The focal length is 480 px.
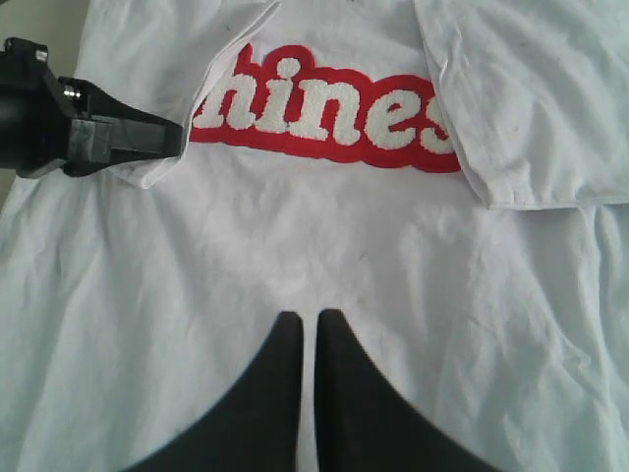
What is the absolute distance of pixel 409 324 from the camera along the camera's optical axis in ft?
0.899

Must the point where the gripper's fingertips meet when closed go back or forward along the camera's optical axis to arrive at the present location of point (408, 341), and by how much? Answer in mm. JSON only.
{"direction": "forward", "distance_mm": 151}

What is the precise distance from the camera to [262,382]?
8.3 cm

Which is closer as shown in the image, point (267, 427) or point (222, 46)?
point (267, 427)

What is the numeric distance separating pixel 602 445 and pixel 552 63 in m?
0.214

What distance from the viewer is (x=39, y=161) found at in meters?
0.269

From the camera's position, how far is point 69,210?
35.4 cm

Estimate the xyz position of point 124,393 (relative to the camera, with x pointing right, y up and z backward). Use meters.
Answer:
(-0.114, -0.106, -0.298)

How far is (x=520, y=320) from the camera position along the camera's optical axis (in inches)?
10.28

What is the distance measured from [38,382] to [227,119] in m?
0.212

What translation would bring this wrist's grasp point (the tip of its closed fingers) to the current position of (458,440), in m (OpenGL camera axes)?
(0.075, -0.081, -0.129)

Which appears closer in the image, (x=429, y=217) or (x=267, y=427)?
(x=267, y=427)

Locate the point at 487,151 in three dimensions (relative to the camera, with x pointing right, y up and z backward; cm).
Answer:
(10.4, 4.0, -28.9)

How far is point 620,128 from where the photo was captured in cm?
27.8

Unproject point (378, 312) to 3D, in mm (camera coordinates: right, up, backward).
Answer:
(39, -54, -280)

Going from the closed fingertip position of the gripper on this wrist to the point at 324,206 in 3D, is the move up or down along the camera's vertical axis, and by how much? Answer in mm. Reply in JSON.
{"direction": "up", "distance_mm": 39}

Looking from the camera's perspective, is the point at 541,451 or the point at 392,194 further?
the point at 392,194

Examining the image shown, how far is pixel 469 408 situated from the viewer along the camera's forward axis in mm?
253

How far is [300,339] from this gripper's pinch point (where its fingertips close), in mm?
21

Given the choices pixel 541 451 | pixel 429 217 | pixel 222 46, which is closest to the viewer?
pixel 541 451

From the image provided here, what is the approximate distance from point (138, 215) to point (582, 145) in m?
0.283

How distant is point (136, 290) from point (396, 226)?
0.569 feet

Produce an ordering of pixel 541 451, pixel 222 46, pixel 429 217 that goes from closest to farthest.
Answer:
1. pixel 541 451
2. pixel 429 217
3. pixel 222 46

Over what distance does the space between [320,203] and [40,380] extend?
0.697 feet

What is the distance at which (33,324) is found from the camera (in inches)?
12.97

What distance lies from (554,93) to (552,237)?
0.289ft

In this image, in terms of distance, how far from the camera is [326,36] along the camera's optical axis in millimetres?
350
